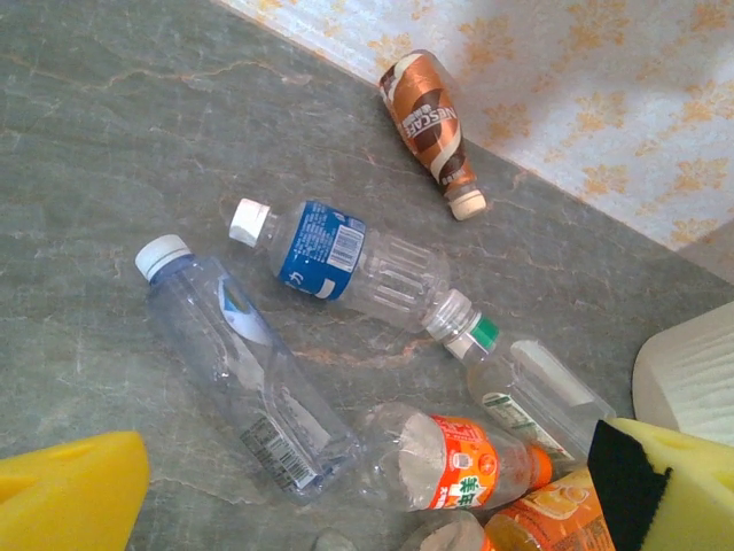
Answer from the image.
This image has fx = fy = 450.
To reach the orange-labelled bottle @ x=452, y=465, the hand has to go right.
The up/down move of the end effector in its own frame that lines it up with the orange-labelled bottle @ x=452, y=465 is 15.3 centimeters down.
